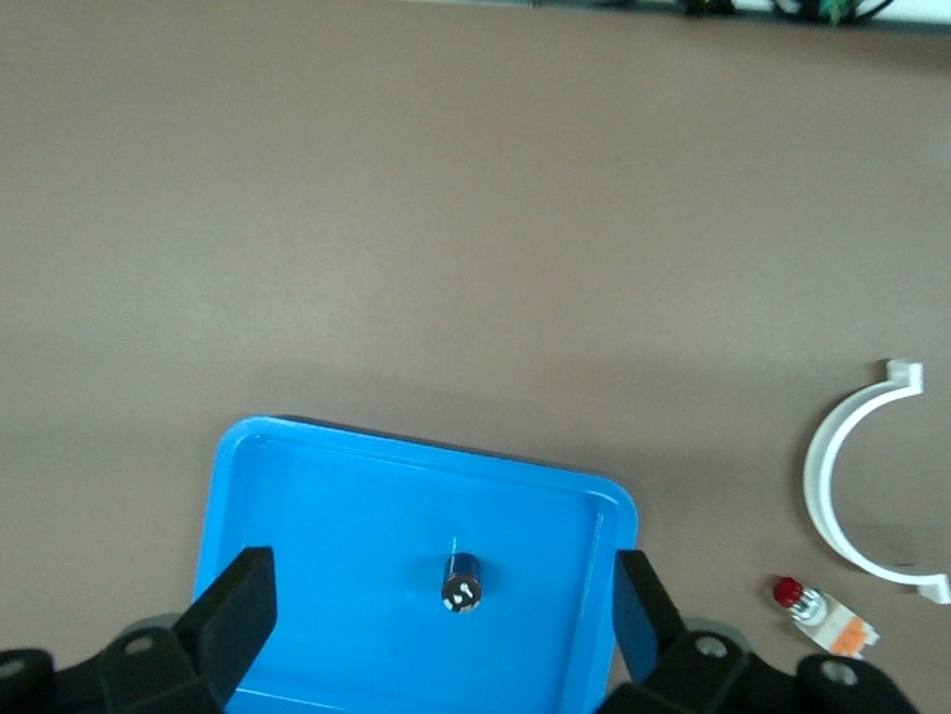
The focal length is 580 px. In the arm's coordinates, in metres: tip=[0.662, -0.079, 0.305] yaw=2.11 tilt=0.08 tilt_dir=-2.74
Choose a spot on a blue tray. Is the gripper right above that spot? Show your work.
Blue tray: at (361, 513)
Spot straight below the gripper: (464, 437)
Error right in the picture ≈ -0.087 m
Error up in the picture ≈ -0.061 m
Picture right, in the arm's axes = (cos(yaw), sin(yaw)) = (cos(2.11), sin(2.11)) = (-0.513, 0.858)
Picture up, in the arm's axes = (-sin(yaw), cos(yaw)) = (-0.858, -0.513)
Move = error right × picture right + error up × picture up = -0.087 × (-0.513, 0.858) + (-0.061) × (-0.858, -0.513) = (0.097, -0.043) m
Goal = tip + move = (0.662, -0.079) + (0.097, -0.043) = (0.759, -0.122) m
Distance to move = √(0.097² + (-0.043)²) = 0.106 m
Lined up (within 0.02 m)? 0.106 ≥ 0.02, so no
